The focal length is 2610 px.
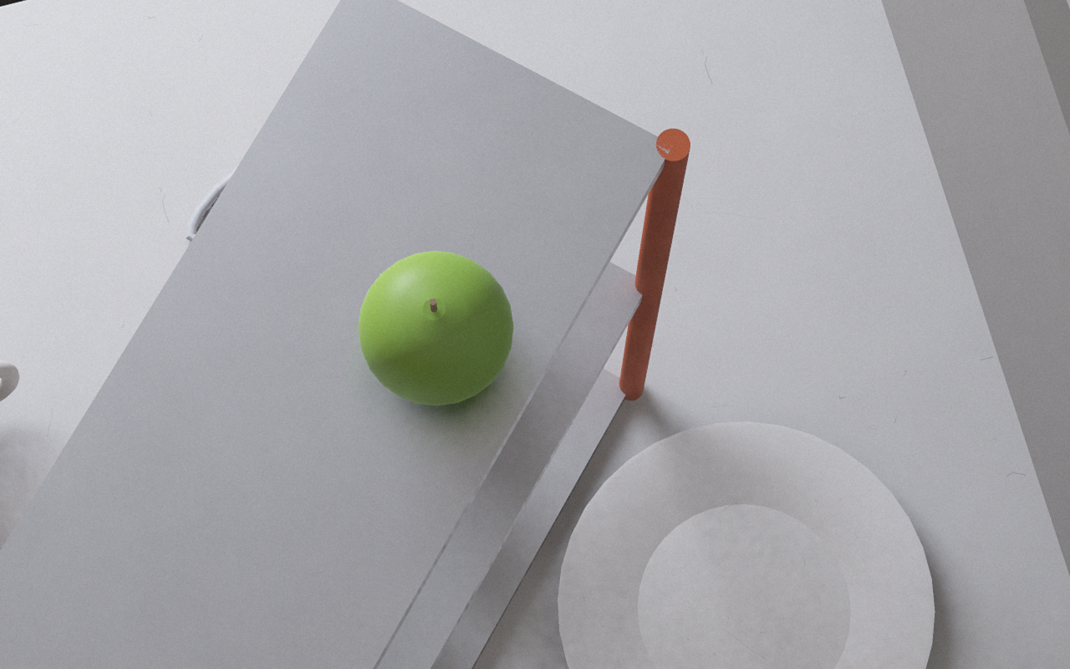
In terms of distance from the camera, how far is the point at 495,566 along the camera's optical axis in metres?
1.440

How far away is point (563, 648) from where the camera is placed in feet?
4.664

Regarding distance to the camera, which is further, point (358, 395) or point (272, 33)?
point (272, 33)

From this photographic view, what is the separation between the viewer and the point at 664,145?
3.525ft

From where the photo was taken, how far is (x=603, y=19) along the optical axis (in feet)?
5.038

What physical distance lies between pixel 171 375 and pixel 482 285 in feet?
0.447

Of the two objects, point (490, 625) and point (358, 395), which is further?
point (490, 625)

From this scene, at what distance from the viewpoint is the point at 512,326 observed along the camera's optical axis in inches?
40.18

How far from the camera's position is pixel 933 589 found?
1.449 metres

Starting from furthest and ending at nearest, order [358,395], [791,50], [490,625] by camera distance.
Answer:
[791,50]
[490,625]
[358,395]

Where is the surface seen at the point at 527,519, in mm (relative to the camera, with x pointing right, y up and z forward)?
(-4, -103, 1447)

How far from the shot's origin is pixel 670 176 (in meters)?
1.092

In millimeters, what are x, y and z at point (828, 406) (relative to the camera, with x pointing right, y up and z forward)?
(166, -41, 1475)

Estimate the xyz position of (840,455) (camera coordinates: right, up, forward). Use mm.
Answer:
(170, -67, 1451)

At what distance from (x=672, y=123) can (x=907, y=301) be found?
0.171 meters

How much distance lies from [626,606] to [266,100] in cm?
36.2

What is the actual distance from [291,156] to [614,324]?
247 millimetres

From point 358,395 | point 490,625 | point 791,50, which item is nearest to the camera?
point 358,395

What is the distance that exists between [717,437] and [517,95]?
1.378 ft

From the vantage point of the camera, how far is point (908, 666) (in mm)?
1422

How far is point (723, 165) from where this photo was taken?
1.513 m

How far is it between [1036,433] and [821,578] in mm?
143
